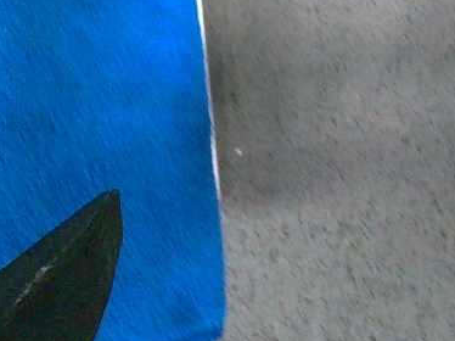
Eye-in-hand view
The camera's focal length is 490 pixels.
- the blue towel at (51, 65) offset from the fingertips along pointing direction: 0.079 meters
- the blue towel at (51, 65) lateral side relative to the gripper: Left
